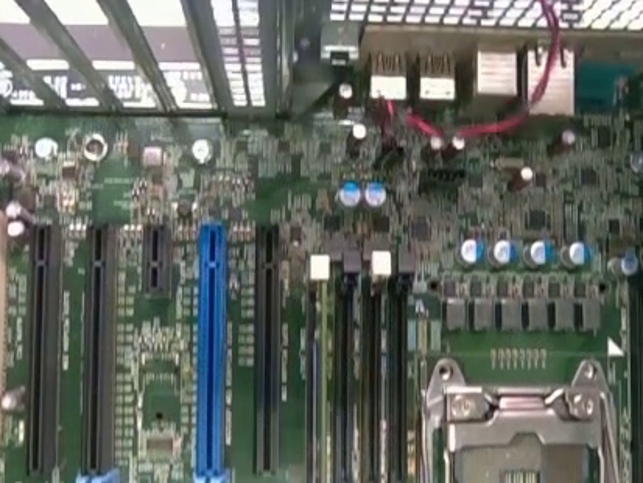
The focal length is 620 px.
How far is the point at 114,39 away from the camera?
6.98 inches

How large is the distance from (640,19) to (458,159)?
2.93 inches

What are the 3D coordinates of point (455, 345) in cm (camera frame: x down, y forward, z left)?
(4.0, 23.5, -5.1)

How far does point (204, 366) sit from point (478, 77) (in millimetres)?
142

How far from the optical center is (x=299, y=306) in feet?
0.762

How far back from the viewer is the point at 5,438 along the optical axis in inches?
8.60

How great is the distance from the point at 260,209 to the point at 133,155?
0.173ft

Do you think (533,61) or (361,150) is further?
(361,150)

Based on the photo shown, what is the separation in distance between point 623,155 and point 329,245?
4.89 inches

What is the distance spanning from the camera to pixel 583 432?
0.741 feet

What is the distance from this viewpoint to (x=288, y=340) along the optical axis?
0.231 meters

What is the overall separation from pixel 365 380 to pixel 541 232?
9.0 cm

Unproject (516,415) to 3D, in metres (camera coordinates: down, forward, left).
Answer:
(0.065, 0.226, -0.073)

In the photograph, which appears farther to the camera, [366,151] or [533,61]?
[366,151]

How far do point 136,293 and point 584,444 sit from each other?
0.180 m

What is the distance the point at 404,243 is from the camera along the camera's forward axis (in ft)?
0.782

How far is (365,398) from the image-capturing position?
8.99 inches

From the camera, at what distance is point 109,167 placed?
23.5cm

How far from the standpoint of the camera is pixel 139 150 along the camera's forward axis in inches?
9.26

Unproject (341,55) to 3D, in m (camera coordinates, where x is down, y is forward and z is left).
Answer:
(-0.065, 0.220, -0.007)
